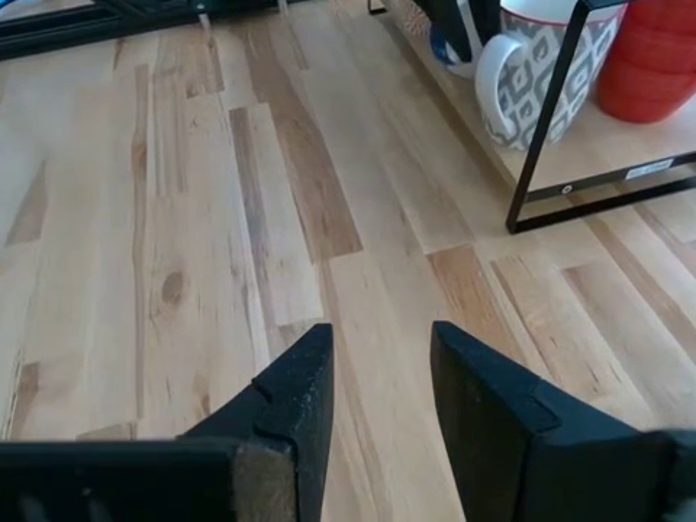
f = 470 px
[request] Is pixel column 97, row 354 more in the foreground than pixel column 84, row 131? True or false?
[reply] True
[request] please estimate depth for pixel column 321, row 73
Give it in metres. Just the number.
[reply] 0.539
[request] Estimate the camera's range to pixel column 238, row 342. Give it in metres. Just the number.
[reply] 0.334
